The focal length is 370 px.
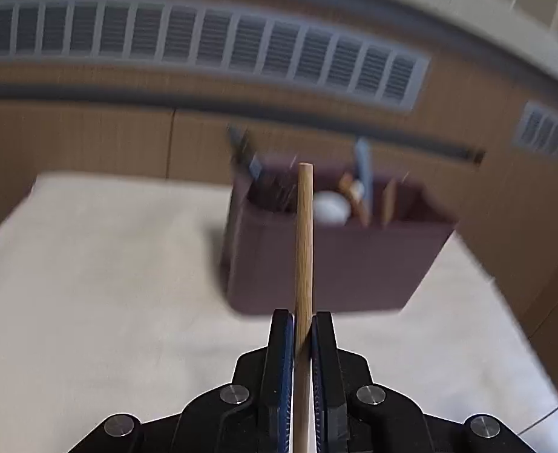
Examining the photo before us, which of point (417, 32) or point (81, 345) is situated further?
point (417, 32)

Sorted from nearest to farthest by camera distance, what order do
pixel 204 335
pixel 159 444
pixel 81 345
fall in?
1. pixel 159 444
2. pixel 81 345
3. pixel 204 335

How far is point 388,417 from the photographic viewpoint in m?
0.066

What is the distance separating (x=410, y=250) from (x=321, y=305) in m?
0.087

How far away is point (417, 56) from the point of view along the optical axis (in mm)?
396

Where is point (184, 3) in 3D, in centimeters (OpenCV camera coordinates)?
(-10.1, -23.1, 33.0)

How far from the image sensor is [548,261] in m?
0.677

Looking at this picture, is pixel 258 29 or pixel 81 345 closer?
pixel 81 345

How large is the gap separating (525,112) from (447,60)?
17.3 centimetres

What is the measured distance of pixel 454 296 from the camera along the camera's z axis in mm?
369

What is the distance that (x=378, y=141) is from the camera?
0.467 metres

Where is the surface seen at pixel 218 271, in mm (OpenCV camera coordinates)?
(-56, 41, 337)

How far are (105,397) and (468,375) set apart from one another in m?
0.295

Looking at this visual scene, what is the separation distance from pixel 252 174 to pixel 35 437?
0.804ft

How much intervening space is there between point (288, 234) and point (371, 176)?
0.126 meters

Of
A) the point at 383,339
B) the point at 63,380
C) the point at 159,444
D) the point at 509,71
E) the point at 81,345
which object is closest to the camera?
the point at 159,444

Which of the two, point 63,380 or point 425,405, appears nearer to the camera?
point 63,380

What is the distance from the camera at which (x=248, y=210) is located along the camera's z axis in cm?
24.2

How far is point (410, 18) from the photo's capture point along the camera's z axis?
0.367 m

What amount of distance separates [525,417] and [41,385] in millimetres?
386

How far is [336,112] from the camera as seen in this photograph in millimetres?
428

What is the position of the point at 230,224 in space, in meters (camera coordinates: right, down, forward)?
(-0.040, -0.001, 0.305)

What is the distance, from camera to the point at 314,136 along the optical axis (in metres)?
0.444
